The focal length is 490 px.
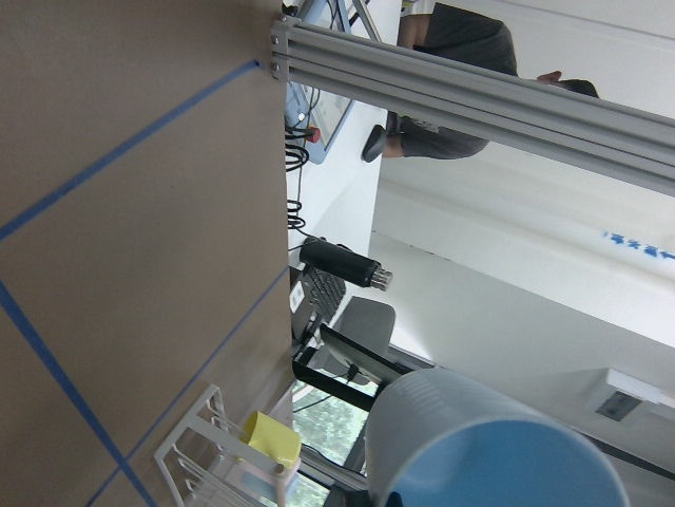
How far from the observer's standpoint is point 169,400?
2.177ft

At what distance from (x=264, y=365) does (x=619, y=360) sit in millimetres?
2056

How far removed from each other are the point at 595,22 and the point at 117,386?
2350mm

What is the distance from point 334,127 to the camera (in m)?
1.004

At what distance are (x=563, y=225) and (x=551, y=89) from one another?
216.5 centimetres

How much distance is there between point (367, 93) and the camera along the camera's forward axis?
0.541m

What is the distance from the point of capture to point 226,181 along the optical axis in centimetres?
58.7

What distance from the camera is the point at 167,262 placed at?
1.783ft

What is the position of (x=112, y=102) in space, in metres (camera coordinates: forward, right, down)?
(0.396, -0.183, -0.124)

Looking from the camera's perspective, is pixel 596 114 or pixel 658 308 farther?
pixel 658 308

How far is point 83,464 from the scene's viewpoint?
543 mm

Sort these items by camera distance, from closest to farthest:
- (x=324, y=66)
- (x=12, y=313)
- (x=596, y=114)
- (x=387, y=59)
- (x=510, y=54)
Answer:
(x=12, y=313) → (x=596, y=114) → (x=387, y=59) → (x=324, y=66) → (x=510, y=54)

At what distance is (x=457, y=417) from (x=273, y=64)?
49.2cm

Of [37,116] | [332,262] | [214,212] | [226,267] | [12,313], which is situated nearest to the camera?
[37,116]

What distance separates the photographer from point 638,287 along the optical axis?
7.656 feet

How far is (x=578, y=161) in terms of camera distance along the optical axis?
0.483m

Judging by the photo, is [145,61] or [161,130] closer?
[145,61]

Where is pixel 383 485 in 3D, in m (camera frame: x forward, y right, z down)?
(0.200, 0.019, 0.094)

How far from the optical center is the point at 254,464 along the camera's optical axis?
2.233 ft

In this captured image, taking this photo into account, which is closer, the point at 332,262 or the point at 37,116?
the point at 37,116

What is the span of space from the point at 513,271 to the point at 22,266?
7.538 feet

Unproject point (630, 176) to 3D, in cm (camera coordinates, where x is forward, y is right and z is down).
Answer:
(46.8, 28.0, -7.5)

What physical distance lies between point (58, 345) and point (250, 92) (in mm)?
332
